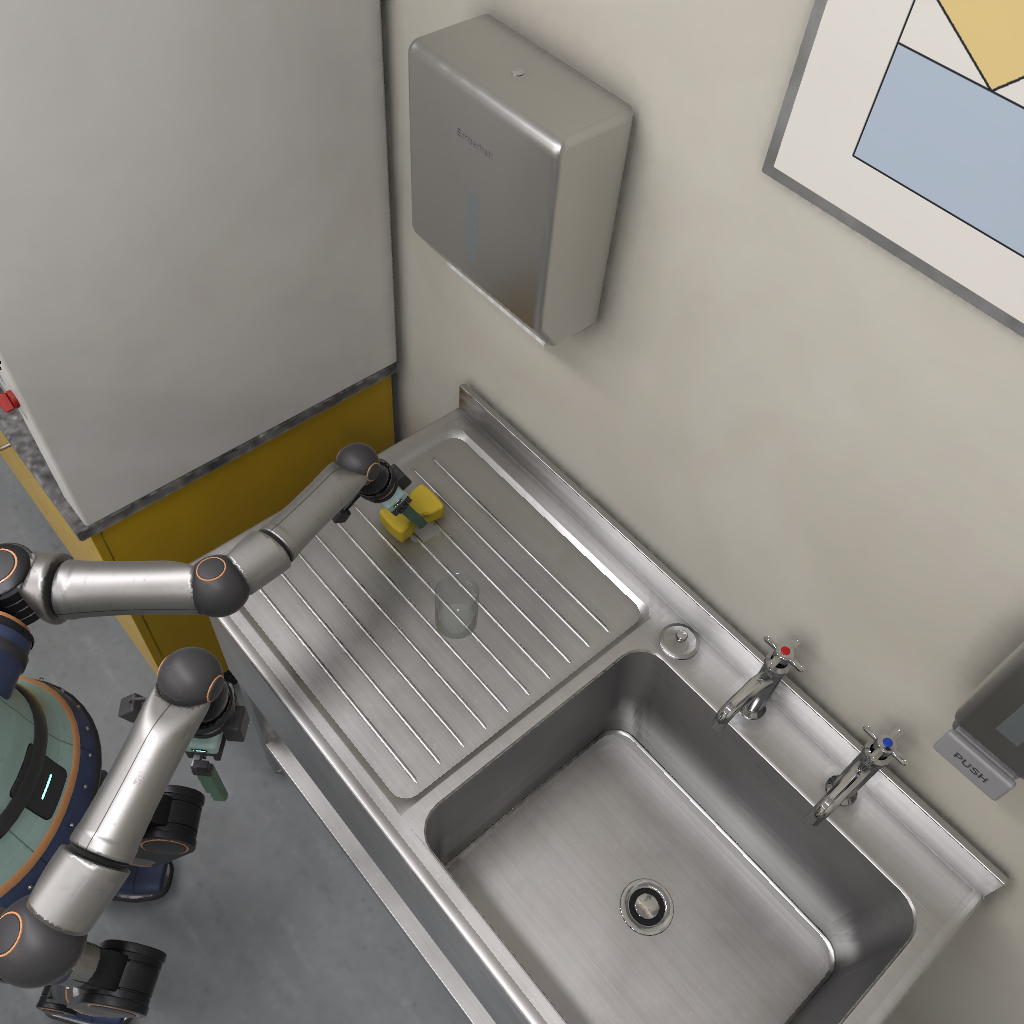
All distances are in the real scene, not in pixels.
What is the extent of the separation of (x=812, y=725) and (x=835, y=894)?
0.28m

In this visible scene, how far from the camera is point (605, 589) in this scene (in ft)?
5.35

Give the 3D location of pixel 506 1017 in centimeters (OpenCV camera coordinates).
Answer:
(-0.8, 73.7, 137.7)

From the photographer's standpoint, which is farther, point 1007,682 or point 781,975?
point 781,975

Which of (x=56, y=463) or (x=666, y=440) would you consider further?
(x=56, y=463)

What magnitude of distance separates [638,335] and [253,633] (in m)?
0.77

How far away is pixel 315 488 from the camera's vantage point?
139.5 cm

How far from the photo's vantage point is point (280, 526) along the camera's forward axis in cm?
134.7

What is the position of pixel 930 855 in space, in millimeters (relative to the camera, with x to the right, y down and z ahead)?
(614, 504, 1386)

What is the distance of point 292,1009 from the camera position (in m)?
2.01

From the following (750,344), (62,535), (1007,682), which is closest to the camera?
(1007,682)

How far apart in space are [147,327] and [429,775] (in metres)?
0.82

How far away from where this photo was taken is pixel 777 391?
1.19m

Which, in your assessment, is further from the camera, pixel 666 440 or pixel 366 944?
pixel 366 944

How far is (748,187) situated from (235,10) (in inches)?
28.49

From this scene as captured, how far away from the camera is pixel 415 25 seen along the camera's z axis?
1374 millimetres

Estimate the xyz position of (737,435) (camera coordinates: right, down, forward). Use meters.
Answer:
(0.307, -0.104, 1.288)

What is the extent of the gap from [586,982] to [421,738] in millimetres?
487

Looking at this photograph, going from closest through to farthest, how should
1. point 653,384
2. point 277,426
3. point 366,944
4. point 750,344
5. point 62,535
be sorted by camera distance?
point 750,344
point 653,384
point 277,426
point 366,944
point 62,535

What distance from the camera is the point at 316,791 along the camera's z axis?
208.8 centimetres

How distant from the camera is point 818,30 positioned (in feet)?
2.91

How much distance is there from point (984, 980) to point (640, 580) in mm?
828

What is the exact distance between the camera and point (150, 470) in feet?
5.58
